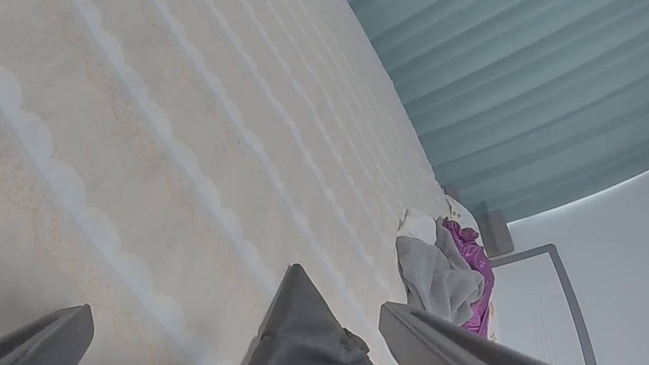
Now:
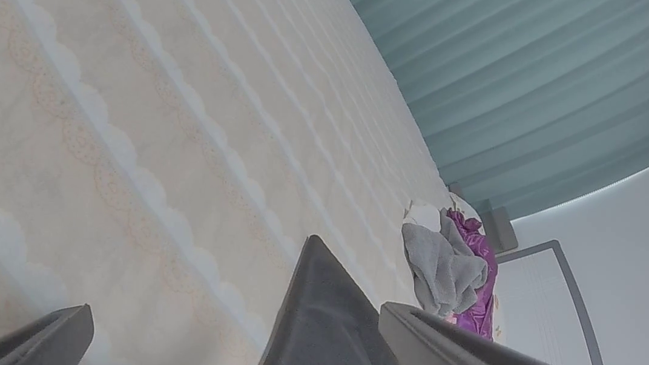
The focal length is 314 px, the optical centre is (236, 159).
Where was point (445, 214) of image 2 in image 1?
[442, 224]
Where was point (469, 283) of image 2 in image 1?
[465, 299]
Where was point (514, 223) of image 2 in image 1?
[511, 226]
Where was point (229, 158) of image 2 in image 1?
[199, 186]
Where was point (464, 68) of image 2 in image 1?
[461, 69]
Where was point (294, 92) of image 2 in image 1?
[281, 102]
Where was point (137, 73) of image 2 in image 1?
[91, 94]
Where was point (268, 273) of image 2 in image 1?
[242, 315]
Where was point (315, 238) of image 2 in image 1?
[297, 267]
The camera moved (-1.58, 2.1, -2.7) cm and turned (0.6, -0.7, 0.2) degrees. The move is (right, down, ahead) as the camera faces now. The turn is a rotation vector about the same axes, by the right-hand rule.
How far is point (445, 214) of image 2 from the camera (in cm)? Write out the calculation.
In image 1: (442, 224)
Lens distortion: too large to triangulate
Depth by eye ≈ 61.5 cm
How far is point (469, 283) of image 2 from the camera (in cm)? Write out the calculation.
In image 1: (465, 299)
Lens distortion: too large to triangulate
Depth by eye ≈ 44.3 cm
